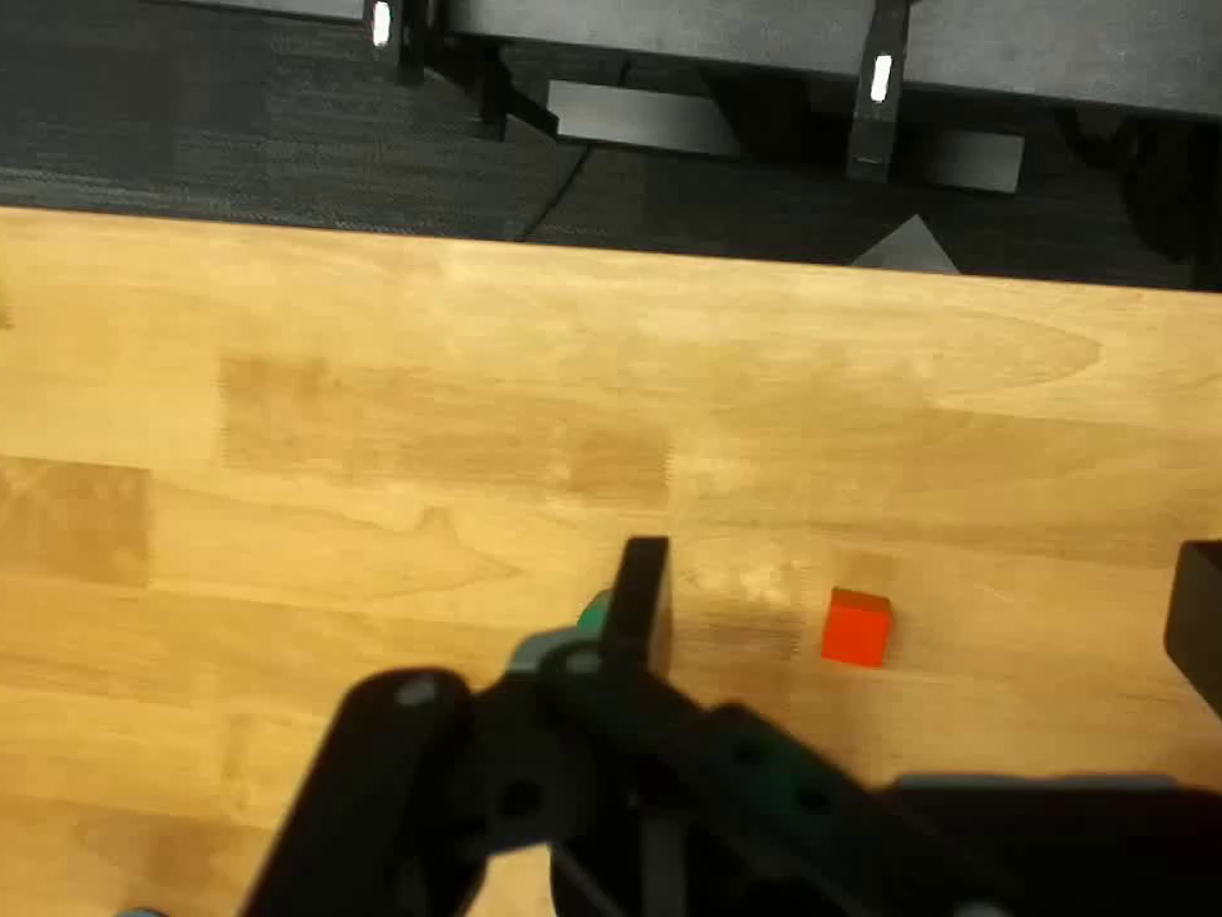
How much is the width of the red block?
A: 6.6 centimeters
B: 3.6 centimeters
B
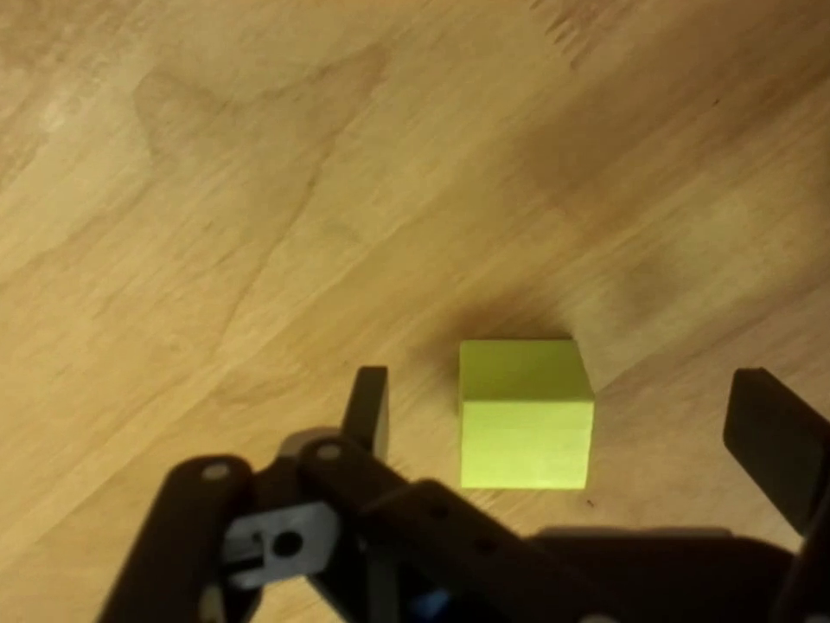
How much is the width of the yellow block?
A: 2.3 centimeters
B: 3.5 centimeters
B
